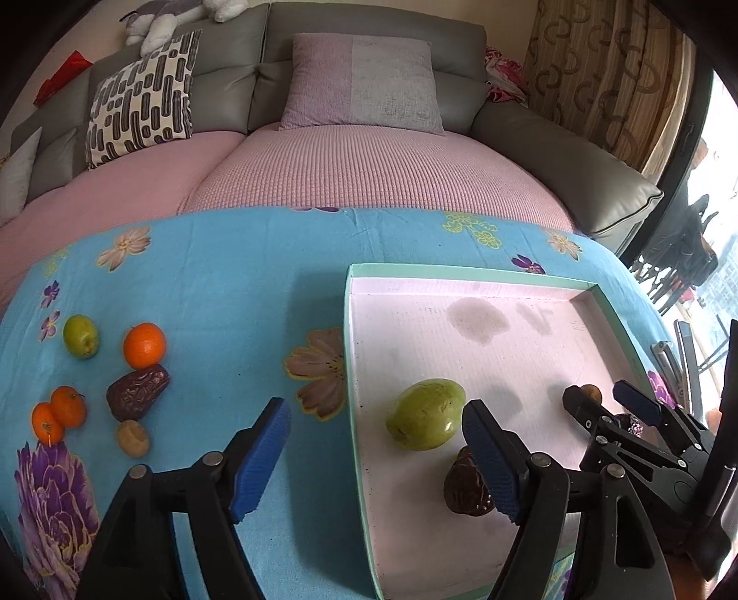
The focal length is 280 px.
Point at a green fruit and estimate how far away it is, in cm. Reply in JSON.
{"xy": [426, 417], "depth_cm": 13.9}
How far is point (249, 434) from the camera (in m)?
0.08
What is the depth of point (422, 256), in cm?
27.1
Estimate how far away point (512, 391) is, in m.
0.19
